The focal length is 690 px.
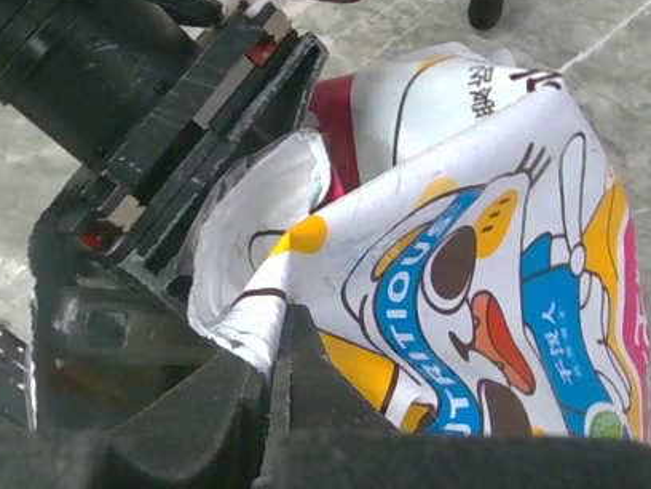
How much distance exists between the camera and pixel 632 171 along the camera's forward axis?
402 millimetres

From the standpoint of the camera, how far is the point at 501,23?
41.7 cm

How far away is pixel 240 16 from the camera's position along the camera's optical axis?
220 mm

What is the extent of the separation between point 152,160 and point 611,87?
306 mm

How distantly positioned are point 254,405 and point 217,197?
0.407 feet

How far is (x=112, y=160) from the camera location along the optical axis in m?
0.200

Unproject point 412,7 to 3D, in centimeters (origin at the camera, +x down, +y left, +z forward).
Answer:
(-14.6, -5.3, 42.4)

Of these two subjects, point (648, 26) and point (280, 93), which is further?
point (648, 26)

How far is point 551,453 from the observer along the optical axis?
0.034 m

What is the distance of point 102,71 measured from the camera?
0.679 ft

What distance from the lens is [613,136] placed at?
15.93 inches

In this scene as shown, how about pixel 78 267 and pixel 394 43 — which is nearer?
pixel 78 267

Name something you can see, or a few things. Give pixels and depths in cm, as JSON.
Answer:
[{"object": "bag", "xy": [487, 250], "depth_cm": 19.6}]

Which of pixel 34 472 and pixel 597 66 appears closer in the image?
pixel 34 472

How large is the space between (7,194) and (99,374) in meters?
0.282

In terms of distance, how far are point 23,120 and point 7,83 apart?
265 millimetres

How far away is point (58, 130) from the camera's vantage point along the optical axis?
216mm

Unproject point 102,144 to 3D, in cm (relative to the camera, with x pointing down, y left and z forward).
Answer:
(-3.1, 7.0, 21.5)
